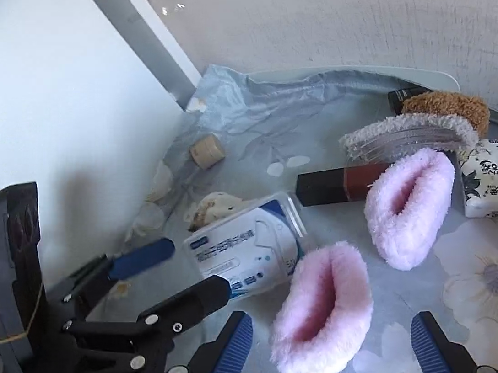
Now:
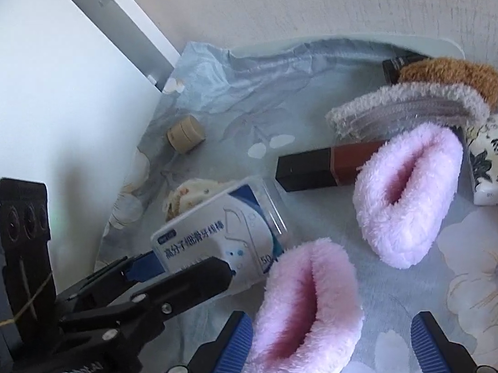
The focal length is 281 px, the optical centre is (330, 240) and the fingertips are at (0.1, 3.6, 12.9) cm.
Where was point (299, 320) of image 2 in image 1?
[319, 309]
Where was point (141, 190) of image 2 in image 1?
[164, 200]
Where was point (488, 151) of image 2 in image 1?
[477, 171]
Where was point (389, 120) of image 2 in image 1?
[394, 145]
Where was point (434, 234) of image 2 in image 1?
[431, 241]
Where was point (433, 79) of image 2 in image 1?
[431, 110]
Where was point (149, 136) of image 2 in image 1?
[174, 151]
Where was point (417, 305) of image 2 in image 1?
[418, 301]
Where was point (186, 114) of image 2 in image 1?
[208, 133]
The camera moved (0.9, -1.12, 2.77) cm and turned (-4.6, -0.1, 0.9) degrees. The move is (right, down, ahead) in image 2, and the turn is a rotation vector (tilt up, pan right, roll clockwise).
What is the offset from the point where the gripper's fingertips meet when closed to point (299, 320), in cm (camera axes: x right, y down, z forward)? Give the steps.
Same point in image 1: (319, 309)
Lens distortion: small
With the camera's turn undone = (319, 309) rotated by (4.6, 0.1, -0.9) degrees = (321, 286)
Disparity in y = 286 - 320 = -34 px
Pixels from centre = 286 - 240 = 46 px
Depth = (focal length * move down - pixels from centre * move ahead) / disparity = (281 * (-1.12) - 46 * 2.77) / (-34) = (-314.72 - 127.42) / (-34) = -442.14 / (-34) = 13.0 cm
Right of the camera ≈ -1.5 cm
Down from the camera ≈ 3.9 cm
From the fingertips = (right, down, depth) - fingertips = (-1.5, 3.9, 13.0) - (0.1, 3.6, 12.9) = (-1.6, 0.3, 0.1) cm
Would closing now pinch that exact spot? yes
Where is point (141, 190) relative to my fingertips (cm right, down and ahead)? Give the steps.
Same point in image 1: (164, 200)
Lens distortion: too large to triangulate
Estimated depth ≈ 22.8 cm
Right of the camera ≈ -18.7 cm
Down from the camera ≈ -4.9 cm
From the fingertips = (right, down, depth) - fingertips = (-18.7, -4.9, 22.8) - (0.1, 3.6, 12.9) = (-18.8, -8.5, 9.9) cm
Would closing now pinch that exact spot? no
